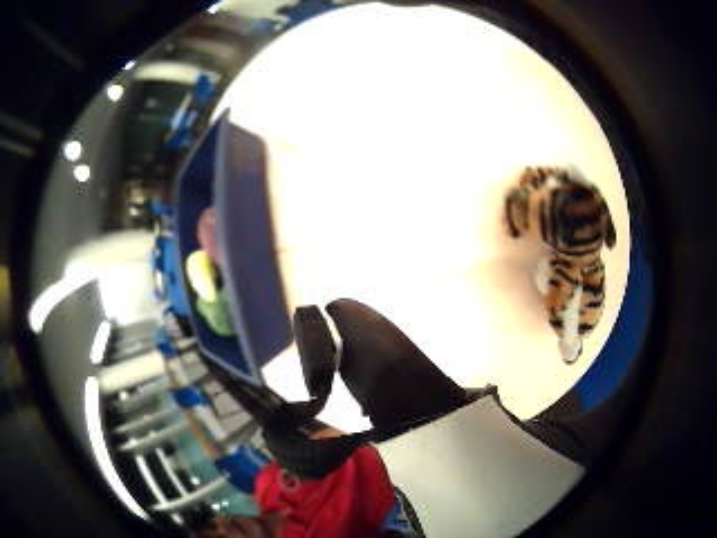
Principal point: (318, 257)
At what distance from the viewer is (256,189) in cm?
24.5

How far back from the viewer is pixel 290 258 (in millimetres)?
252

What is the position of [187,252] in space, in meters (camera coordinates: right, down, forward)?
(-0.285, -0.011, 0.320)

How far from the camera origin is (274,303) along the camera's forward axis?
248 millimetres

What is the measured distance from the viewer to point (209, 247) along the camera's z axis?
9.91 inches

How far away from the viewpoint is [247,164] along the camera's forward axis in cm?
23.3

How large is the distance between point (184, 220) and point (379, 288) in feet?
1.342

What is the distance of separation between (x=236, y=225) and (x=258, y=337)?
0.151 metres

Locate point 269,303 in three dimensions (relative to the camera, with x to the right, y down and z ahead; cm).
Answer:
(-7.0, 6.7, 24.0)

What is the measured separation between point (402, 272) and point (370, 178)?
0.109 m

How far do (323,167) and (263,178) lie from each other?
11.0 cm

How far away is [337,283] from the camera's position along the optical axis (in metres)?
0.216

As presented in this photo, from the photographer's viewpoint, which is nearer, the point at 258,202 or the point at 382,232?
the point at 382,232

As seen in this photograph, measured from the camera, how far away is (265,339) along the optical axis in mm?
221

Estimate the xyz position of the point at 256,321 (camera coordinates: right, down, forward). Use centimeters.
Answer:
(-8.3, 8.6, 21.6)

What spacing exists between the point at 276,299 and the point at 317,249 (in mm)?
98

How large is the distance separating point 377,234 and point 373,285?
5.8cm

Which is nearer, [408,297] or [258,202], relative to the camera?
[408,297]

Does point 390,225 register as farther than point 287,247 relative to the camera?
No

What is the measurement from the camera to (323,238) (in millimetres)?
219

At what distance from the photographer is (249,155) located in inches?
9.36
